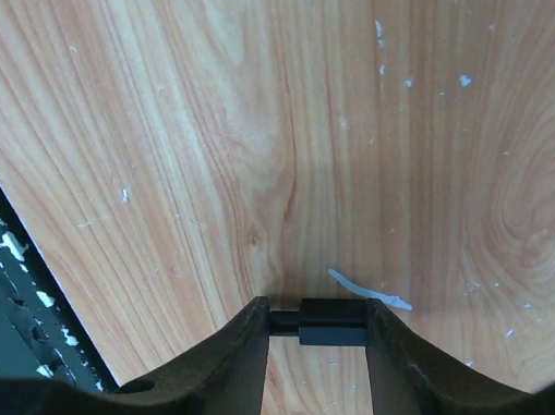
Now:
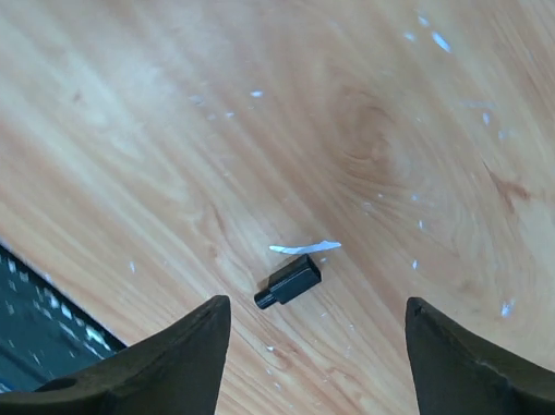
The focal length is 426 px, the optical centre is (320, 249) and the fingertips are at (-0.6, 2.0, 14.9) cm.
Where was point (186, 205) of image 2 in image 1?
[261, 164]
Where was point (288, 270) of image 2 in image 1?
[333, 308]
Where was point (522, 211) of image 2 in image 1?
out of view
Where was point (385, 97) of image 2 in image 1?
out of view
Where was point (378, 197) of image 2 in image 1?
[493, 285]
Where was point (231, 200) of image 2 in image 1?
[324, 194]
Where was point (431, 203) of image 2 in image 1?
[538, 319]
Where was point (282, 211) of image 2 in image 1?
[377, 241]
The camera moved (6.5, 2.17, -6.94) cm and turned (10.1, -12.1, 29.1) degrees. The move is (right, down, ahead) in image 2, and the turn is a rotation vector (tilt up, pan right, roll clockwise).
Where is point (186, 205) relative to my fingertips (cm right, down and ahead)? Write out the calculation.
In image 1: (261, 164)
Lens distortion: small
With the camera's turn undone = (261, 164) rotated by (-10.1, 12.1, -29.1) degrees = (334, 254)
Disparity in x = 334 - 186 = 148 px
Pixels from centre = 334 - 320 = 14 px
Depth = (focal length · move right - pixels from centre · move ahead) / disparity = (426 · 6.5 - 14 · (-6.94)) / 148 = (2769 - (-97.16)) / 148 = 2866.16 / 148 = 19.4 cm
Right of the camera = (x - centre x) · depth / focal length = (186 - 320) · 19.4 / 426 = -6.1 cm
Down from the camera = (y - centre y) · depth / focal length = (205 - 249) · 19.4 / 426 = -2.0 cm
Offset = (right, down, depth) - fingertips = (-6.1, -2.0, 19.4) - (-0.6, 2.0, 14.9) = (-5.5, -4.0, 4.5) cm
If I closed now, would that point be between the fingertips? no
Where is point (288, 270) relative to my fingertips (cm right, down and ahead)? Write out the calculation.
In image 1: (333, 308)
Lens distortion: small
With the camera's turn undone = (333, 308) rotated by (-10.1, 12.1, -29.1) degrees = (473, 349)
Disparity in x = 473 - 288 = 185 px
Pixels from centre = 473 - 320 = 153 px
Depth = (focal length · move right - pixels from centre · move ahead) / disparity = (426 · 6.5 - 153 · (-6.94)) / 185 = (2769 - (-1061.82)) / 185 = 3830.82 / 185 = 20.7 cm
Right of the camera = (x - centre x) · depth / focal length = (288 - 320) · 20.7 / 426 = -1.6 cm
Down from the camera = (y - centre y) · depth / focal length = (270 - 249) · 20.7 / 426 = 1.0 cm
Offset = (right, down, depth) - fingertips = (-1.6, 1.0, 20.7) - (-0.6, 2.0, 14.9) = (-1.0, -1.0, 5.8) cm
If I closed now, would that point be between the fingertips? no
